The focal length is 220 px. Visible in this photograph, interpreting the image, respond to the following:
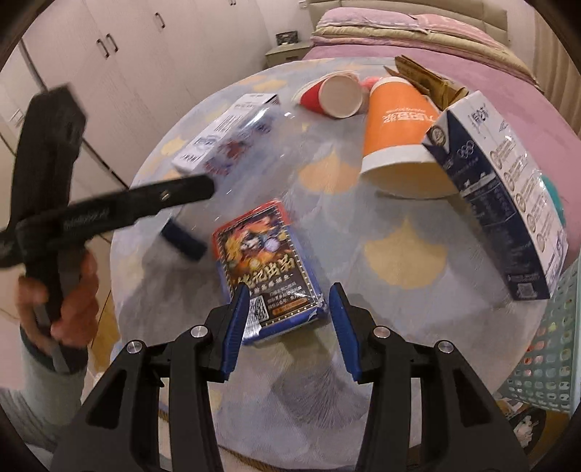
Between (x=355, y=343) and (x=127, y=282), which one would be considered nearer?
(x=355, y=343)

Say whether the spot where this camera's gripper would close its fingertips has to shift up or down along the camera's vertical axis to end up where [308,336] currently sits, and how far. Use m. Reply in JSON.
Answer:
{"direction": "down", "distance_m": 0.021}

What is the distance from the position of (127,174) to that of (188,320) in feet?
3.358

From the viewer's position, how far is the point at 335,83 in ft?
0.587

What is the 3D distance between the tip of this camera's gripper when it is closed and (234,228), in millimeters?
58

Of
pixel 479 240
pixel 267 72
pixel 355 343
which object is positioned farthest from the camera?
pixel 267 72

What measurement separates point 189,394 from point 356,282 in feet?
0.362

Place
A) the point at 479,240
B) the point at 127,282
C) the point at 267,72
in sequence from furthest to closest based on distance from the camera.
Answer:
the point at 267,72
the point at 127,282
the point at 479,240

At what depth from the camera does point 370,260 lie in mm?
135

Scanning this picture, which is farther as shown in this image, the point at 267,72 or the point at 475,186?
the point at 267,72

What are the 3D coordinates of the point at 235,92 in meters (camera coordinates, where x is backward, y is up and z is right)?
(-0.325, 0.254, -0.098)

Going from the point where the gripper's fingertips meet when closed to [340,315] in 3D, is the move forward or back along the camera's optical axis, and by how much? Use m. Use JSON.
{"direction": "back", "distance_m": 0.039}

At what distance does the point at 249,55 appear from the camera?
1414 millimetres

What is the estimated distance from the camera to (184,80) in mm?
947

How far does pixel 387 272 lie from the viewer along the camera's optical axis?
12.9cm

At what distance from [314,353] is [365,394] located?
0.039 m

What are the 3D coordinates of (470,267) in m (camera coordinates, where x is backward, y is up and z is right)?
(-0.111, -0.020, 0.118)

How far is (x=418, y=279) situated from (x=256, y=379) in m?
0.116

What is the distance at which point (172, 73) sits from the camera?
0.851 meters

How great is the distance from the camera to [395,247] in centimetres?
13.5

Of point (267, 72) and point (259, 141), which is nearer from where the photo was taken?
point (259, 141)

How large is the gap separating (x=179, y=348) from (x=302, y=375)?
3.00 inches

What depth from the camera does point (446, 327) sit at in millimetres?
101

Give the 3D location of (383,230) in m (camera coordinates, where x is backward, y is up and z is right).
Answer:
(-0.142, 0.004, 0.063)

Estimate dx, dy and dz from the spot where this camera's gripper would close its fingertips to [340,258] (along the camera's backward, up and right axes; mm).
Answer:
(-12, 23, 31)

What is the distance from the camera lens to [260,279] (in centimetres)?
11.7
